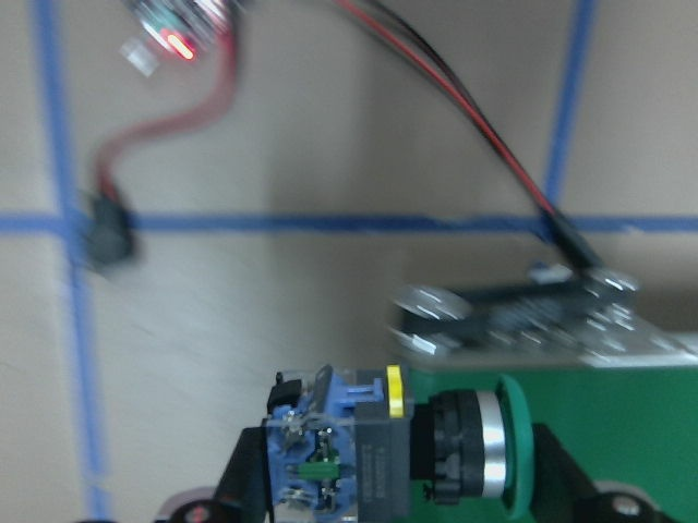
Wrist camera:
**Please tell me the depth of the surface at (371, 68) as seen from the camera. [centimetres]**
24.2

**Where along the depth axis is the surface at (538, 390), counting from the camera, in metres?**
0.226

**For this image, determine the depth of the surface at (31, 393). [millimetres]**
271

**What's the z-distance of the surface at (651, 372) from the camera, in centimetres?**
23.3

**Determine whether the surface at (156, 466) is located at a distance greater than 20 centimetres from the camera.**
yes

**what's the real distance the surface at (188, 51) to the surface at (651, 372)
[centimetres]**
25.7

